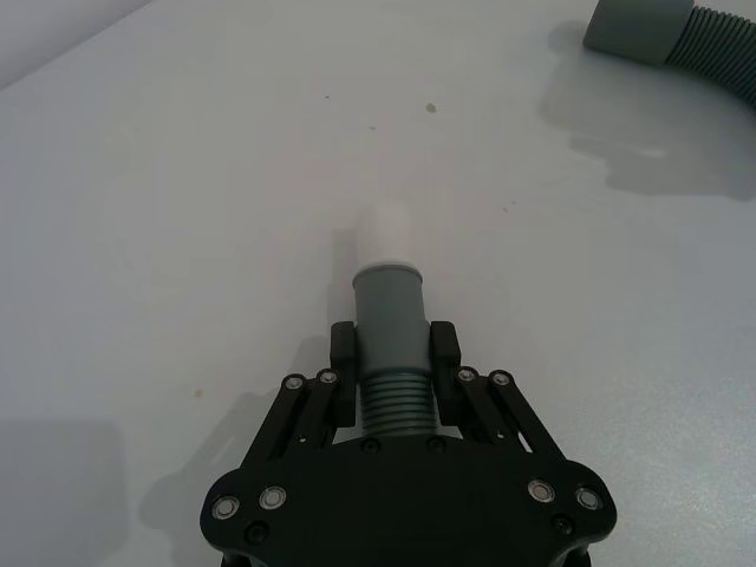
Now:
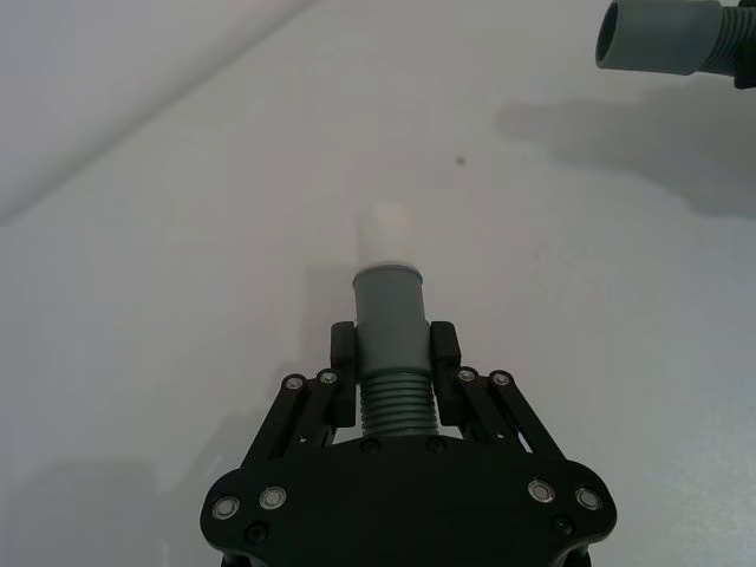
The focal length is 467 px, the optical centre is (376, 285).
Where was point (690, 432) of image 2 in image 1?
[658, 403]
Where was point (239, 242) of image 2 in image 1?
[181, 182]
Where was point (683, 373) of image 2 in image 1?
[654, 342]
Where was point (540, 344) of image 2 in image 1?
[507, 305]
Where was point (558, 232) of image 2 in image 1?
[532, 188]
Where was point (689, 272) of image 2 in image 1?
[666, 237]
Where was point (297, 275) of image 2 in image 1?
[244, 222]
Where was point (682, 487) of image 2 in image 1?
[647, 460]
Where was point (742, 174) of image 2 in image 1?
[724, 140]
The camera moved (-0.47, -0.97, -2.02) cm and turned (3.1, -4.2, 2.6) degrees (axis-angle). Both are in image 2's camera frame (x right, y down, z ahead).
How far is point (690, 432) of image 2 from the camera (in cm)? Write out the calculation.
Match in image 1: (658, 403)
Lens distortion: small
With the camera's turn undone = (658, 403) rotated by (-3.1, 4.2, -2.6) degrees = (718, 422)
Shift in x = 718 − 690 = 28 px
Pixels from centre = 718 − 376 = 342 px
Depth = (focal length × move right − pixels from centre × move ahead) ÷ shift = (467 × (-0.47) − 342 × (-2.02)) ÷ 28 = (-219.49 − (-690.84)) ÷ 28 = 471.35 ÷ 28 = 16.8 cm
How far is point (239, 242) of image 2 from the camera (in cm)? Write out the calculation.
Match in image 1: (181, 182)
Lens distortion: small
With the camera's turn undone = (181, 182) rotated by (-3.1, 4.2, -2.6) degrees = (218, 218)
Shift in y = 218 − 242 = -24 px
Pixels from centre = 218 − 285 = -67 px
Depth = (focal length × move down − pixels from centre × move ahead) ÷ shift = (467 × (-0.97) − (-67) × (-2.02)) ÷ (-24) = (-452.99 − 135.34) ÷ (-24) = -588.33 ÷ (-24) = 24.5 cm
